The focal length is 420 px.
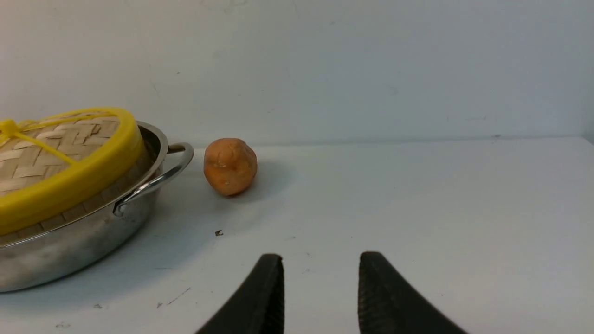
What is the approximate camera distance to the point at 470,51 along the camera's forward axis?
512 millimetres

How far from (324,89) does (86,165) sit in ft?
1.016

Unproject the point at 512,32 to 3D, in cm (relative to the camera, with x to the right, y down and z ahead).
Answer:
(24.1, -16.7, 49.5)

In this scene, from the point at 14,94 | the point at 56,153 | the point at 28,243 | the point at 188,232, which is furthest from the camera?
the point at 14,94

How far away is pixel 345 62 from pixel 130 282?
1.157 feet

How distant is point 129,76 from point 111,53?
0.036 m

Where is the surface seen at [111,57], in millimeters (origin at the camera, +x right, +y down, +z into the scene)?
(-258, -155, 561)

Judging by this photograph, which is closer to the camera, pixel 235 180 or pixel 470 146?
pixel 235 180

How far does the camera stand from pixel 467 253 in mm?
377

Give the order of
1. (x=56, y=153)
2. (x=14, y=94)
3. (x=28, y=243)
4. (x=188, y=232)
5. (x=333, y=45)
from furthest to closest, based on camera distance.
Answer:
(x=14, y=94) > (x=333, y=45) > (x=188, y=232) > (x=56, y=153) > (x=28, y=243)

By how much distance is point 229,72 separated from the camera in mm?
558

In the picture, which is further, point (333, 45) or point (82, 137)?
point (333, 45)

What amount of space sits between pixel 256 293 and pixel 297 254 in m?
0.306

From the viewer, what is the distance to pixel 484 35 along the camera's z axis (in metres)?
0.501

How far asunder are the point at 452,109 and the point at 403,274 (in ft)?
0.916

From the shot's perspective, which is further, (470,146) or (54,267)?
(470,146)

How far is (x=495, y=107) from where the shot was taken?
54.6 centimetres

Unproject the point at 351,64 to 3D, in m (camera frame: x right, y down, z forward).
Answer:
(0.057, -0.140, 0.536)

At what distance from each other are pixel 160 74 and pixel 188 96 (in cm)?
4.5

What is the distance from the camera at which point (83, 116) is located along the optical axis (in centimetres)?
45.4

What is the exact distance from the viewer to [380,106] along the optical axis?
56.1 centimetres

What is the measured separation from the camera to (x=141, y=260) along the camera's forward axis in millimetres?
405

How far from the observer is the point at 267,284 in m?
0.095
